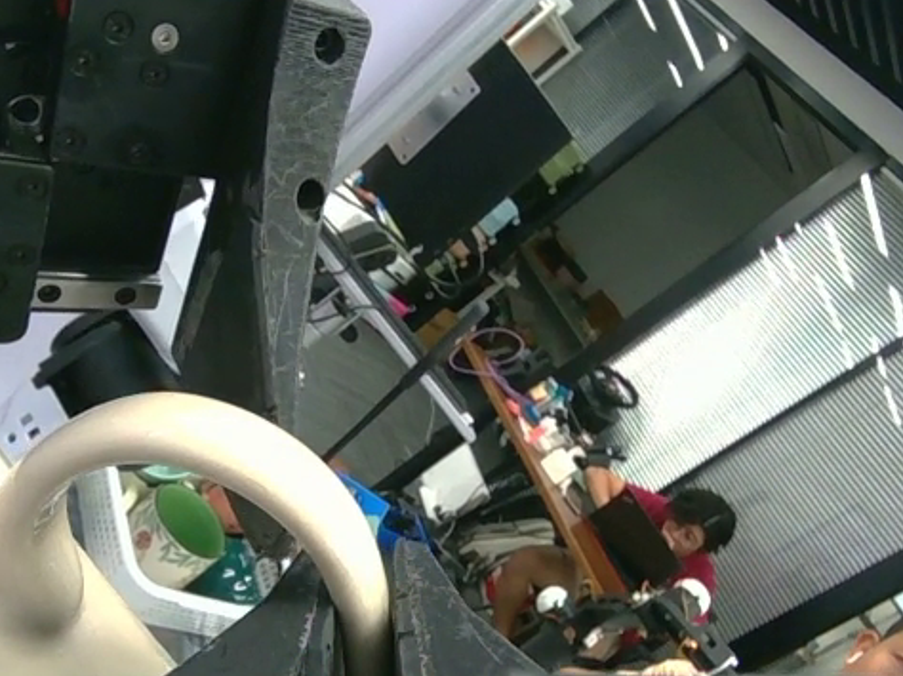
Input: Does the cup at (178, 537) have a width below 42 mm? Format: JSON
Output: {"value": false}
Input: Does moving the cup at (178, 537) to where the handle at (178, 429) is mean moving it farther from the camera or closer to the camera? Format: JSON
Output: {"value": "closer"}
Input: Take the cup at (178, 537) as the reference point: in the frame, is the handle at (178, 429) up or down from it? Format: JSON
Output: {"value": "up"}
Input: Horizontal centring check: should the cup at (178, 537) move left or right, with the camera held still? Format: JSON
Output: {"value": "right"}
